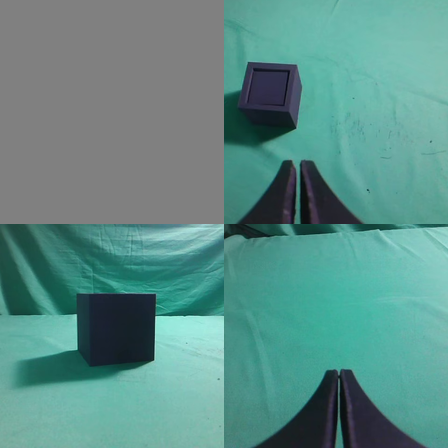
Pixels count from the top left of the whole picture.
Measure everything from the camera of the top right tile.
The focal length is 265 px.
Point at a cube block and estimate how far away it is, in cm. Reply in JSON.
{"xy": [268, 87], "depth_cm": 40.4}
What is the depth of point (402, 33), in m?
0.502
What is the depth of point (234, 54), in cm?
53.7
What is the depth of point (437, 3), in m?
0.518
